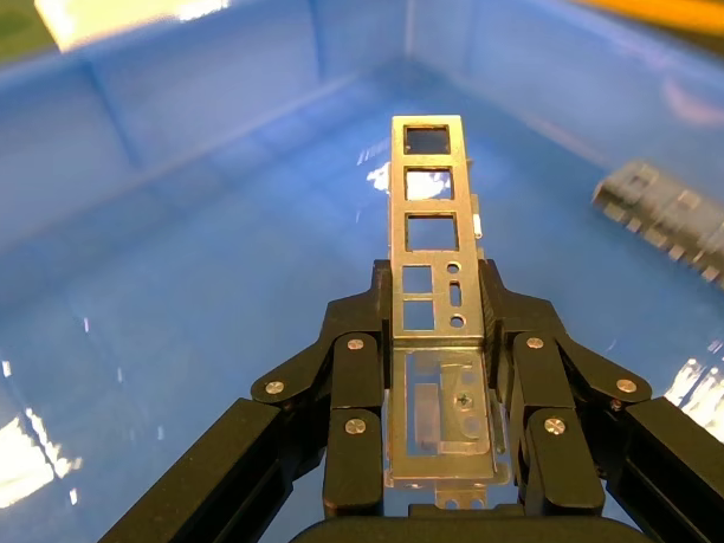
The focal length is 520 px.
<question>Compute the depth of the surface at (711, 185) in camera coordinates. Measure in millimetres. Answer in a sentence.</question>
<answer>The surface at (711, 185) lies at roughly 228 millimetres from the camera.</answer>
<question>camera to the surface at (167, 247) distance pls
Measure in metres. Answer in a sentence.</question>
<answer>The surface at (167, 247) appears at a camera distance of 0.241 metres.</answer>
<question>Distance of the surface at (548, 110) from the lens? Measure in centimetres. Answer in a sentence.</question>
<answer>The distance between the lens and the surface at (548, 110) is 27.6 centimetres.</answer>
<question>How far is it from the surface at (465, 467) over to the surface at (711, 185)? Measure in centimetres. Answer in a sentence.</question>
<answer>The distance from the surface at (465, 467) to the surface at (711, 185) is 19.3 centimetres.</answer>
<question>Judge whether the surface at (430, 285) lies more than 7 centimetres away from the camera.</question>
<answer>Yes.</answer>
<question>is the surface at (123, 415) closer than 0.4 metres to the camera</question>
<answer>Yes.</answer>
